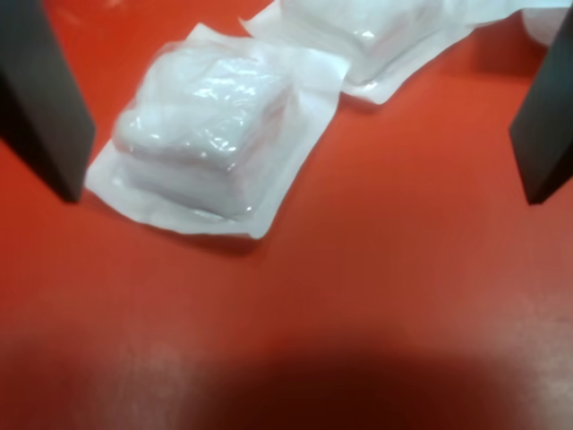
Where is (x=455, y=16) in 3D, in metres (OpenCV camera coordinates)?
(0.066, -0.076, 0.217)

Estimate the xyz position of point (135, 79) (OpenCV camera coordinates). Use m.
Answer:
(-0.061, -0.052, 0.221)

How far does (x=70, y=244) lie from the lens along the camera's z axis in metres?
0.181

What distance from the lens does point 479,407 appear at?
5.61 inches

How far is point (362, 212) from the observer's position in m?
0.177

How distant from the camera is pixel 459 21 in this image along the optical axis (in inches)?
8.50

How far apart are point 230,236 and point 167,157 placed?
0.105 feet

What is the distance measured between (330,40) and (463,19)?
0.055 meters

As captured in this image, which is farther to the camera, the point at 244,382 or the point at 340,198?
the point at 340,198

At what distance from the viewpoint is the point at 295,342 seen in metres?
0.156

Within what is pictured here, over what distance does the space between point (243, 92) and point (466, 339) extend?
0.324 ft

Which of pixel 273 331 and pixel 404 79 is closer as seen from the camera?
pixel 273 331

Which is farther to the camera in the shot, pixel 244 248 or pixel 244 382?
pixel 244 248

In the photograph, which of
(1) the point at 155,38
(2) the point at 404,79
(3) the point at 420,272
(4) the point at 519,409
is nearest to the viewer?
(4) the point at 519,409

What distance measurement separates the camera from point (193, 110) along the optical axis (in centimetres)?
17.2

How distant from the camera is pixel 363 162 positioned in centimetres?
18.8

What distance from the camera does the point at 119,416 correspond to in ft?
0.490

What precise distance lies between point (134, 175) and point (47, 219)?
3.4cm

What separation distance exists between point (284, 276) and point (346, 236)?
24 millimetres

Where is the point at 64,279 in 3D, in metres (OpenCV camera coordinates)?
(-0.070, 0.022, 0.174)

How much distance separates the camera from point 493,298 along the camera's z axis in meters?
0.158

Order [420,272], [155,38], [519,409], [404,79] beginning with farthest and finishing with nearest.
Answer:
[155,38]
[404,79]
[420,272]
[519,409]

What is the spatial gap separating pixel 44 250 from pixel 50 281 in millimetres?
12
